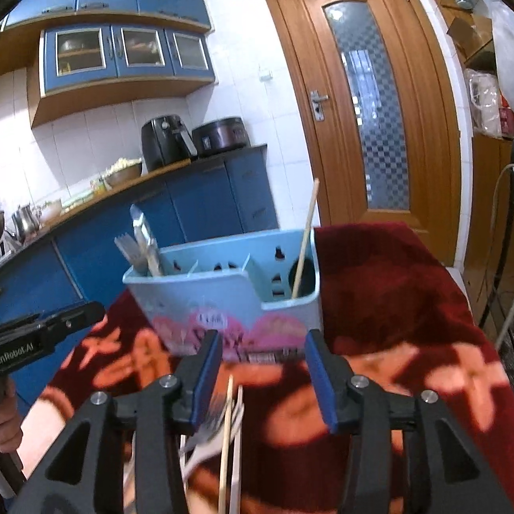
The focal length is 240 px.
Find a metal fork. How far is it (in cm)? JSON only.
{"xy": [214, 420], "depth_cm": 17.6}
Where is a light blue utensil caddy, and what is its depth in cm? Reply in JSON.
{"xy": [229, 286], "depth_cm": 18.5}
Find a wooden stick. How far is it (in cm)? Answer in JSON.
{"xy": [306, 238], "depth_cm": 20.8}
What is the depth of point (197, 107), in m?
1.347
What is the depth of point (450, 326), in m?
0.196
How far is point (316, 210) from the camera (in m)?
1.427
